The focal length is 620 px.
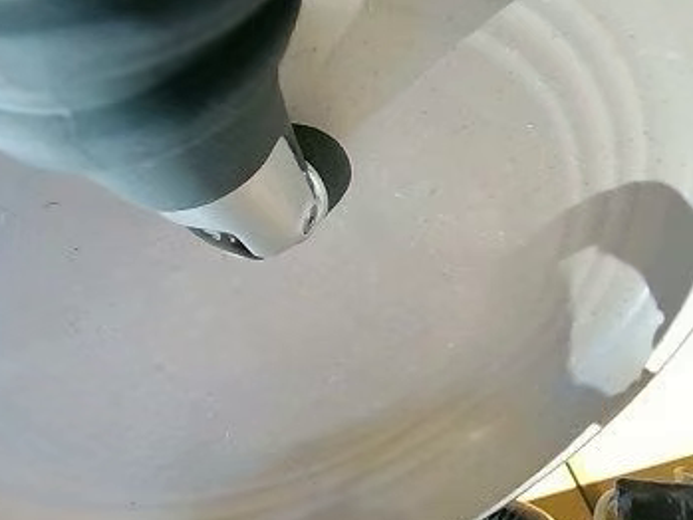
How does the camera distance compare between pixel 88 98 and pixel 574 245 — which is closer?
pixel 88 98

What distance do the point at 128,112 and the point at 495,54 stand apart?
8.7 centimetres

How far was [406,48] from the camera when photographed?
0.413ft

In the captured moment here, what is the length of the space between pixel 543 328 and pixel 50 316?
14.6 centimetres

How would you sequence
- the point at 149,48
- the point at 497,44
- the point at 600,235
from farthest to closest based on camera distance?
the point at 600,235, the point at 497,44, the point at 149,48

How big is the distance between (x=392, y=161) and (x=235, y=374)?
0.082 m

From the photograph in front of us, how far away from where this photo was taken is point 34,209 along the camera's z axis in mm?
132

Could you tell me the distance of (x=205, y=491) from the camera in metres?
0.214

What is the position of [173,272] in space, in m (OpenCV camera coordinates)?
(-0.044, 0.003, 0.160)

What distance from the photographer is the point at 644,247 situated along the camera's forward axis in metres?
0.177

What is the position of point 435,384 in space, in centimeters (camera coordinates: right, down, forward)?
(3.1, 4.2, 21.6)

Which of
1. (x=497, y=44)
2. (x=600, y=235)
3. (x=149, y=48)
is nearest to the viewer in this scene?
(x=149, y=48)

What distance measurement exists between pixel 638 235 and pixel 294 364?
0.107 m

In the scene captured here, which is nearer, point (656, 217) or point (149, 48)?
point (149, 48)

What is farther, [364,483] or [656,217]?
[364,483]

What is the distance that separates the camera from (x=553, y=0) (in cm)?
11.6

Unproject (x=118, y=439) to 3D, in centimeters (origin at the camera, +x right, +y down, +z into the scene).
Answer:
(-6.6, 5.2, 18.6)

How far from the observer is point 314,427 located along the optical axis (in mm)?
215

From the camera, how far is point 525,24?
0.124 meters

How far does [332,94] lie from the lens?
13.2cm

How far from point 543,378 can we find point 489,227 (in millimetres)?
70

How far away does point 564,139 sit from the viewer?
15.3 cm

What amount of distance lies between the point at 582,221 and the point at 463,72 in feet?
0.212
